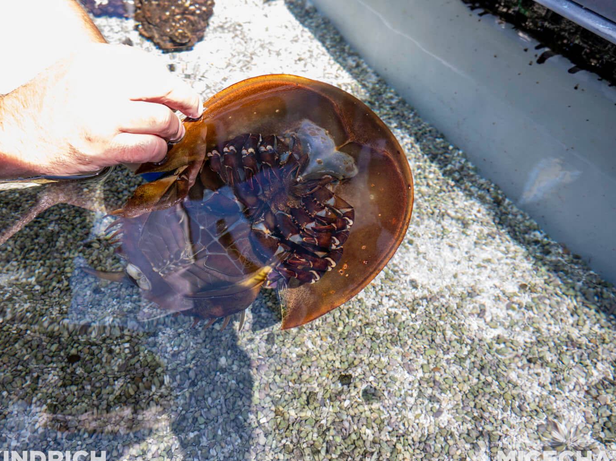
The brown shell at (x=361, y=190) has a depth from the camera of 13.4 inches.
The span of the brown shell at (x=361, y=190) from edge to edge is 7.6 inches.
